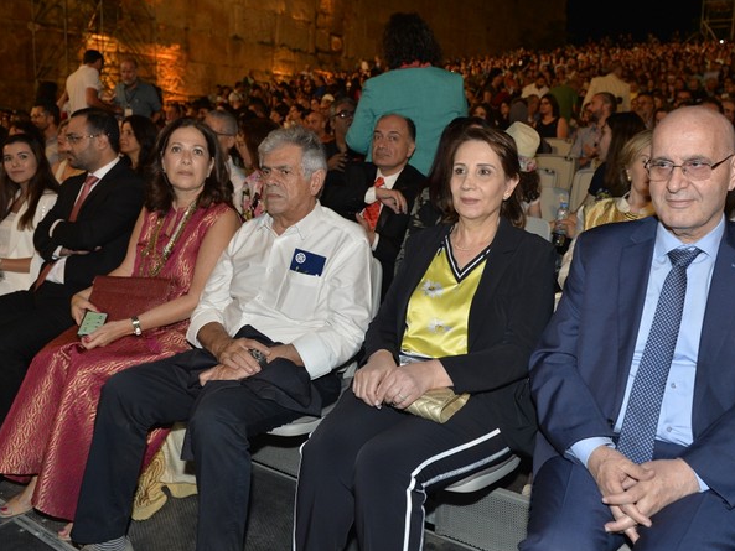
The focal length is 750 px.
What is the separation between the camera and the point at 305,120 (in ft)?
23.2

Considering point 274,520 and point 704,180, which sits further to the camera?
point 274,520

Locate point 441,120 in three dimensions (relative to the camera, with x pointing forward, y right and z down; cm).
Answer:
(405, 40, -84)

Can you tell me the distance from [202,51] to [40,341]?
14.7 meters

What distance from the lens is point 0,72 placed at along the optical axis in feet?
43.8

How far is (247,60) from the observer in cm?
1789

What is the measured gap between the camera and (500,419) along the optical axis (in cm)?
228

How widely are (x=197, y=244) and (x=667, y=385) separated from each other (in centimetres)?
193

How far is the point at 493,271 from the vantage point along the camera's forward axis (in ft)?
7.74

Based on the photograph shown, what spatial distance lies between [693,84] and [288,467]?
1130 cm

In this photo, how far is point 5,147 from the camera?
13.0 feet

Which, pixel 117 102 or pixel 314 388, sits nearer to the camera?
pixel 314 388

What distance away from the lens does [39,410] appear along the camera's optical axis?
9.81ft

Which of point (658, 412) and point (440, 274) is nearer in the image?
point (658, 412)

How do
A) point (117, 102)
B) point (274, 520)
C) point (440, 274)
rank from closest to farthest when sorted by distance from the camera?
point (440, 274), point (274, 520), point (117, 102)

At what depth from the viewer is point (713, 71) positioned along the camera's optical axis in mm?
13485

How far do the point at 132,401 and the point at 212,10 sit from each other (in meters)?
15.9

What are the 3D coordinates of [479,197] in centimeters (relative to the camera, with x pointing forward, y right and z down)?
(242, 36, -25)

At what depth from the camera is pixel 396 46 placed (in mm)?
4129

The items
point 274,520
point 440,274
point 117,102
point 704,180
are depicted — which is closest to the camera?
point 704,180

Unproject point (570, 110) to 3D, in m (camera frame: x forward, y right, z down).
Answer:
(9.95, 2.70, -2.19)

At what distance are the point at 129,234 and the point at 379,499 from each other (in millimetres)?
2104

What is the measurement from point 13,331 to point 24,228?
83 centimetres
